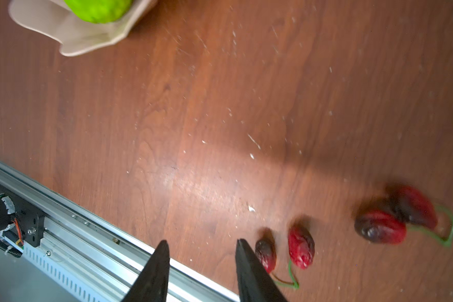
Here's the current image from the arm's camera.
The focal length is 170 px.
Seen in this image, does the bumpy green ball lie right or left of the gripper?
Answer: Left.
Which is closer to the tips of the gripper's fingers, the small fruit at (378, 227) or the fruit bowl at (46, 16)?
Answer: The small fruit.
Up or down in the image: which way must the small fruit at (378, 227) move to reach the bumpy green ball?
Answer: Up.
